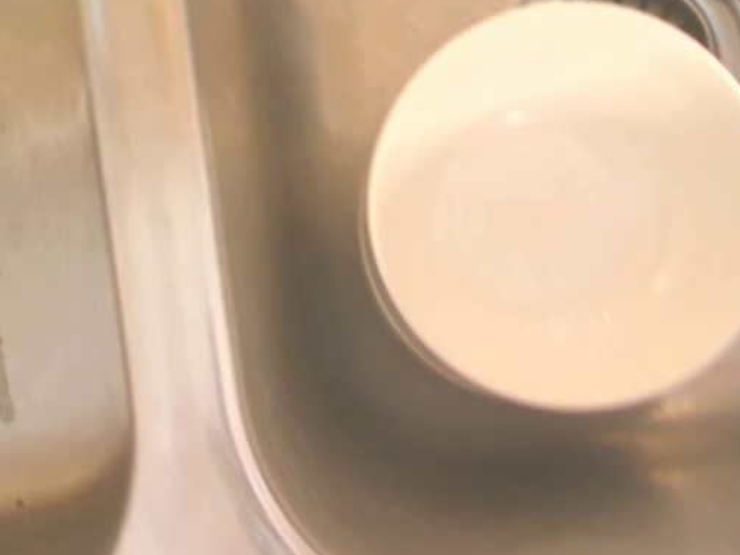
How far off is point column 80, row 170 from whoever took this picture?
Answer:
Estimated at 42.1cm.
Give me the direct distance from point column 468, row 138 to the white bowl at column 572, row 201. Answer "None" if you can't see it.
Answer:
Looks like 4.5cm.
